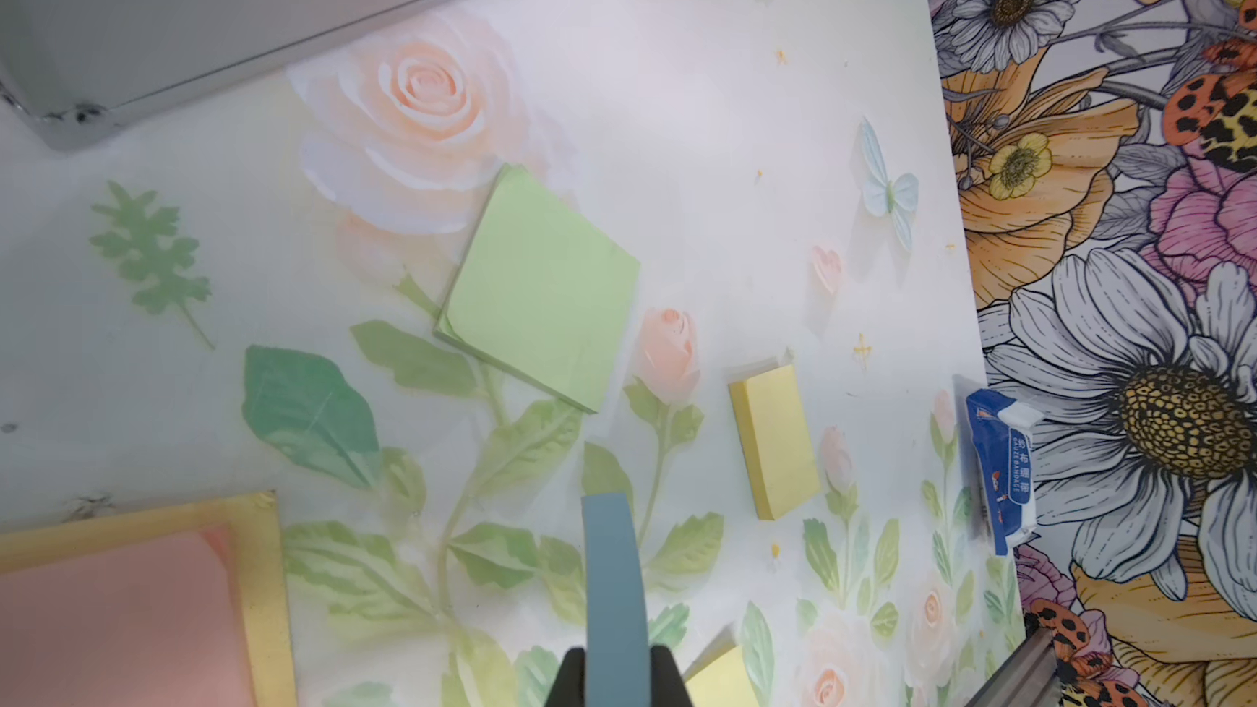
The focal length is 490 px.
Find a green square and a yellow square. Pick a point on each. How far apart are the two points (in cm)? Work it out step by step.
Green square: at (538, 304), depth ≈ 21.4 cm
Yellow square: at (779, 455), depth ≈ 28.9 cm
Gap across the image ≈ 14.8 cm
Depth gap = 28.9 − 21.4 = 7.5 cm
Distance = √(gap across the image² + depth gap²) = √(14.8² + 7.5²) = 16.6 cm
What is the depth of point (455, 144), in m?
0.202
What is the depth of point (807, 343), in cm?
33.8
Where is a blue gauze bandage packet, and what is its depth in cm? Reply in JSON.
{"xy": [1001, 419], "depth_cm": 46.3}
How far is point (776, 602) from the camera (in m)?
0.287
